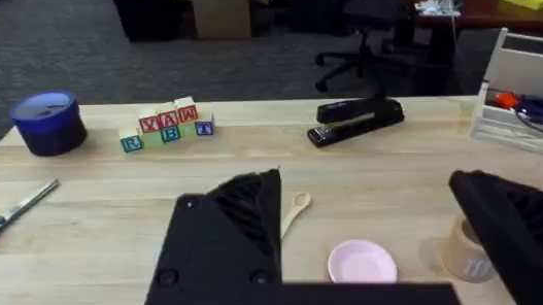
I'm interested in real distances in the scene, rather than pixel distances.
the point at (314, 93) ↔ the point at (215, 63) distance = 0.9 metres
lens-to-point at (398, 170) distance = 0.6 metres
sensor-to-point at (113, 179) distance = 0.6 metres
